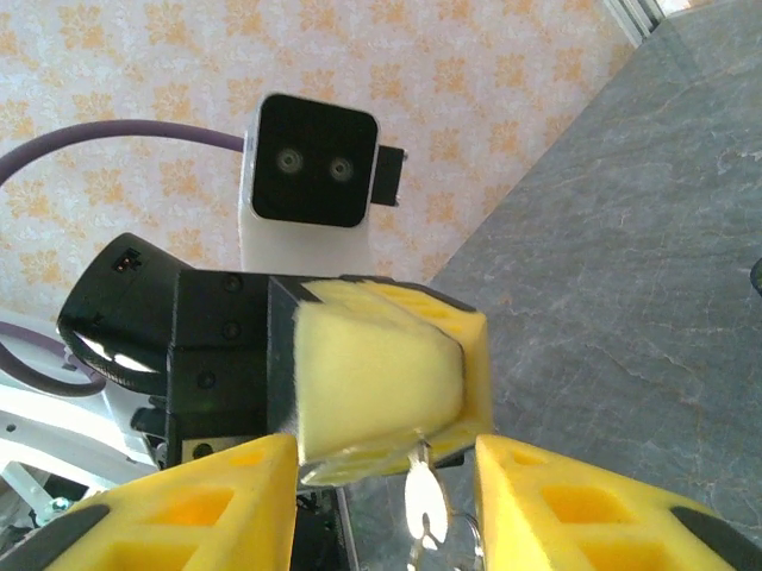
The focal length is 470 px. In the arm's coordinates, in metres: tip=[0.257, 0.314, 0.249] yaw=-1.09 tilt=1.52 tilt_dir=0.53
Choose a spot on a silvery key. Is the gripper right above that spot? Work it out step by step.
Silvery key: pixel (420, 502)
Where the gripper would land: (387, 456)
Offset right in the picture ≈ -0.004 m
Offset up in the picture ≈ 0.000 m
Picture right, in the arm's axes = (cos(yaw), sin(yaw)) = (cos(-1.09), sin(-1.09)) = (0.462, -0.887)
Picture up, in the arm's axes = (-sin(yaw), cos(yaw)) = (0.887, 0.462)
Move = offset right × picture right + offset up × picture up = -0.004 × (0.462, -0.887) + 0.000 × (0.887, 0.462) = (-0.002, 0.004) m
New position = tip + move = (0.257, 0.314) + (-0.002, 0.004) = (0.255, 0.318) m
Length of the move = √((-0.002)² + 0.004²) = 0.004 m
Lined up (within 0.02 m)? 0.004 < 0.02, so yes
